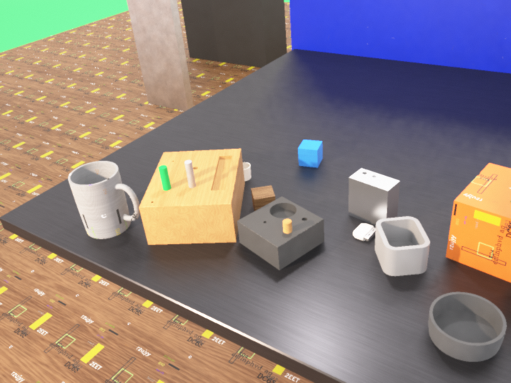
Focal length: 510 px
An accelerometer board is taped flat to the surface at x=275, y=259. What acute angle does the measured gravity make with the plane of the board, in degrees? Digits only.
0
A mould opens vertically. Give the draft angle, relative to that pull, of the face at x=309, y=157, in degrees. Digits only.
0
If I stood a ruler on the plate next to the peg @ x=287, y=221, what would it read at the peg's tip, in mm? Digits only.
18
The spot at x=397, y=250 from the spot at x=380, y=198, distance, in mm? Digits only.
123
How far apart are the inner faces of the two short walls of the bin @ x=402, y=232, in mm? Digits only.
65
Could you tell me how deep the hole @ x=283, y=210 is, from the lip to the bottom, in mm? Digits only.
14
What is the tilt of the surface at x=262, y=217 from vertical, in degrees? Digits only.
90
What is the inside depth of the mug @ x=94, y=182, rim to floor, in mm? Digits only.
108
